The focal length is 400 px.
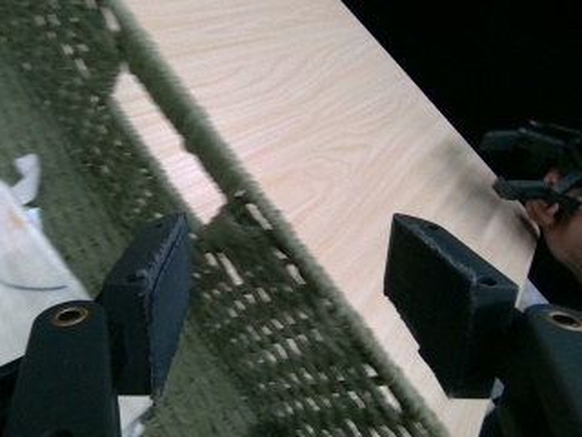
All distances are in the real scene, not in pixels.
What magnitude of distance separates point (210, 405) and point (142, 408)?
0.133 feet

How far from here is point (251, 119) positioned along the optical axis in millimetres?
357

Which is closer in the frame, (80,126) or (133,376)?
(133,376)

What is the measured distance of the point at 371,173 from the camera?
0.422 metres

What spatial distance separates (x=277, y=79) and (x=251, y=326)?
295mm

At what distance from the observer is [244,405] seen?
0.227 meters

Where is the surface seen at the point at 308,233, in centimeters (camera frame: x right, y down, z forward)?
(1.3, 1.3, 32.8)

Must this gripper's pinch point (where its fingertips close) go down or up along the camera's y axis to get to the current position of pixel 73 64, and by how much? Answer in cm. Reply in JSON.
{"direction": "up", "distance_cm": 8.8}

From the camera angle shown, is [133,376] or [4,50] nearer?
[133,376]

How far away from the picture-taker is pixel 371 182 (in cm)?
41.4

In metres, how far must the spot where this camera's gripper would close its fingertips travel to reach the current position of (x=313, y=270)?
0.037

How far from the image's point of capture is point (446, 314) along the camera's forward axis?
0.080 meters

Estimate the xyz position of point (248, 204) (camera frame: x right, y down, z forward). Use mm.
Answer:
(-18, -6, 160)

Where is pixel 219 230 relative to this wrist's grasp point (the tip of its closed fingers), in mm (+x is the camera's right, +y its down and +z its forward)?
(-31, -2, 58)

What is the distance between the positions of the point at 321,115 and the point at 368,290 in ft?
0.635

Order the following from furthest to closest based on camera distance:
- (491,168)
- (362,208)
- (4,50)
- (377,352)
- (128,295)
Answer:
(491,168) → (362,208) → (4,50) → (377,352) → (128,295)

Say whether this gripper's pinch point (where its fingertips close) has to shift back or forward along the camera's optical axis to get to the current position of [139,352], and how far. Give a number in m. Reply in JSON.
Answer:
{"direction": "back", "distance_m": 0.044}

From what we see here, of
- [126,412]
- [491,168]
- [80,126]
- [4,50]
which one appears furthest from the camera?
[491,168]

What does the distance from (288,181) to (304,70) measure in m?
0.174

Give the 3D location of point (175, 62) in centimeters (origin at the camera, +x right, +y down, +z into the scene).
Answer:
(-10.1, -13.6, 33.6)

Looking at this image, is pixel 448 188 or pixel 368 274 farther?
pixel 448 188

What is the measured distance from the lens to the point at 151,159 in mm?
190

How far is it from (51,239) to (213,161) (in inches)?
4.76

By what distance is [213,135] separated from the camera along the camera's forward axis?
154mm

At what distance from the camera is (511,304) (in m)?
0.073

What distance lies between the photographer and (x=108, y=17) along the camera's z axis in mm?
162

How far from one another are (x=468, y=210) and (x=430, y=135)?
0.115m
